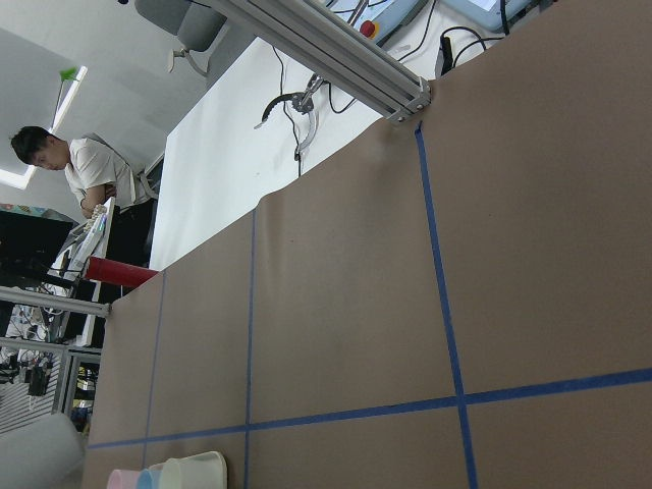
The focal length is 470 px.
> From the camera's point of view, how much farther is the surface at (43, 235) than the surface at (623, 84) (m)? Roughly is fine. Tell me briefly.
Something like 1.57 m.
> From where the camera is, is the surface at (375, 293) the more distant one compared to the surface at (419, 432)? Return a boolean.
True
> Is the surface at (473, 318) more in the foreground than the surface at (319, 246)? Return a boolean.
True
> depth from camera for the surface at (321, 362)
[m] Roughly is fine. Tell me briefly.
Roughly 0.66 m.
